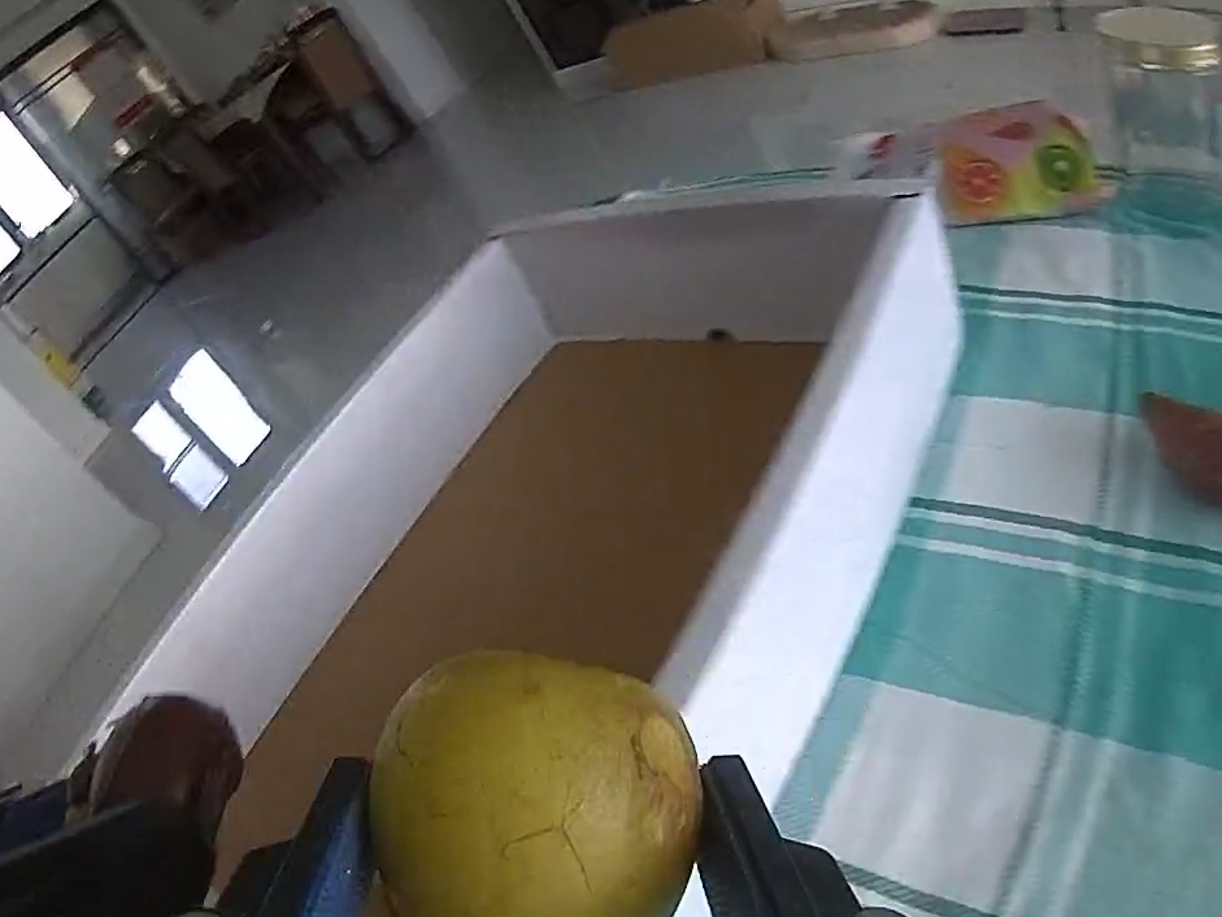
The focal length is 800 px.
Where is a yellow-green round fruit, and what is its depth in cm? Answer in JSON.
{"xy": [531, 789], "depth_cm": 9.3}
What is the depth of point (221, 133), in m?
3.59
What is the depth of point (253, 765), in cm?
44.8
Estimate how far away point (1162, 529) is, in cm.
26.8
